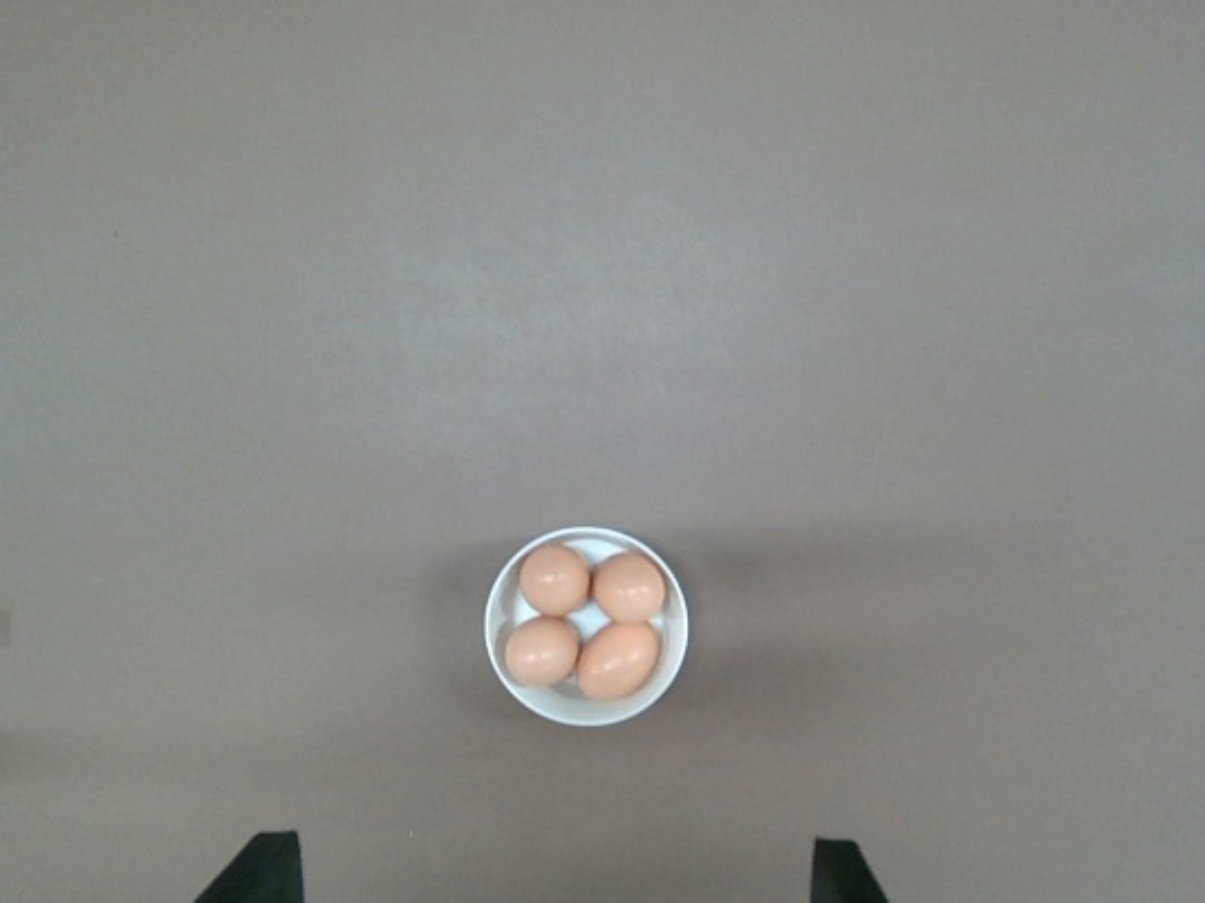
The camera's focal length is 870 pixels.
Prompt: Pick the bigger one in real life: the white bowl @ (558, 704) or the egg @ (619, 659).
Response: white bowl

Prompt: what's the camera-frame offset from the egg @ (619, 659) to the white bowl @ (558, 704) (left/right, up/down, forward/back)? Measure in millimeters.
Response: left: 37, down: 30, forward: 19

